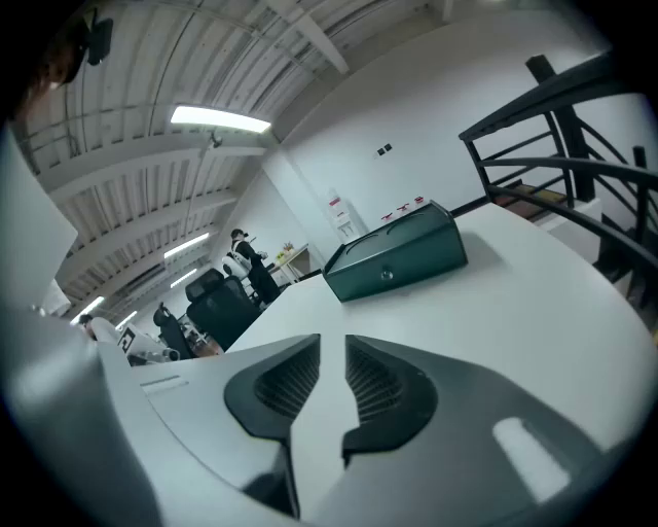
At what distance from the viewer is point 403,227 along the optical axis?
0.852 feet

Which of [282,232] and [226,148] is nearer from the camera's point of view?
[226,148]

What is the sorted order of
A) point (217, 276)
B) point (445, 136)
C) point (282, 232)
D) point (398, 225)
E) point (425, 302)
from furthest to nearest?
point (282, 232) → point (445, 136) → point (217, 276) → point (398, 225) → point (425, 302)

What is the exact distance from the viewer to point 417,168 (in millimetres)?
1821

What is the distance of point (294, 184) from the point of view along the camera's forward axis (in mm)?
2572

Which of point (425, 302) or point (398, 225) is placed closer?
point (425, 302)

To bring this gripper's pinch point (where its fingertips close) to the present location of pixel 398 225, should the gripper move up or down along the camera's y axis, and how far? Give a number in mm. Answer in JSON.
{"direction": "up", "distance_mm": 121}

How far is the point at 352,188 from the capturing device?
235.3 centimetres

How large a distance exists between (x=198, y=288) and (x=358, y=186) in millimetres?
2409

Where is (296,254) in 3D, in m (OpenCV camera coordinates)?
(-0.659, -0.115, 2.993)

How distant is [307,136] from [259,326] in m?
2.890

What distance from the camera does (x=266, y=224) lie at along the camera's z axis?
10.983ft

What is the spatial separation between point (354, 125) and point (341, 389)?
9.154 ft

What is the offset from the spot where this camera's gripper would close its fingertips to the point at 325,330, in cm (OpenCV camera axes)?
(-0.1, 6.8, 14.7)

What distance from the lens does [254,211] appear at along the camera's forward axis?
10.910ft

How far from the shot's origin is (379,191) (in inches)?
86.82

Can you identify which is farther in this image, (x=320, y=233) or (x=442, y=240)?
(x=320, y=233)

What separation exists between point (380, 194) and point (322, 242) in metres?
1.327

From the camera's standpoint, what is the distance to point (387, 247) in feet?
0.753

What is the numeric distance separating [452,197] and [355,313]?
2488 millimetres

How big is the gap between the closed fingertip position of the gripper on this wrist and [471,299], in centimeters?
17.1

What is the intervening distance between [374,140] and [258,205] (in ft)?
8.735

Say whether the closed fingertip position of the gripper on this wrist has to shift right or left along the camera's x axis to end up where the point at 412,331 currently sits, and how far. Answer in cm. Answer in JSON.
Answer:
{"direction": "right", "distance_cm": 10.2}

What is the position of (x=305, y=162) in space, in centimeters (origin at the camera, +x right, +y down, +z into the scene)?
(-42.3, -171.2, 241.9)

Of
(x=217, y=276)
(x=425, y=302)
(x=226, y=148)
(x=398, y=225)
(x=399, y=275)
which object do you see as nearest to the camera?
(x=425, y=302)

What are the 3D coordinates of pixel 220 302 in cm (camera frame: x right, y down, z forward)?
(-84.5, 32.0, 103.1)

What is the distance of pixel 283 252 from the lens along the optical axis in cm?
309.1
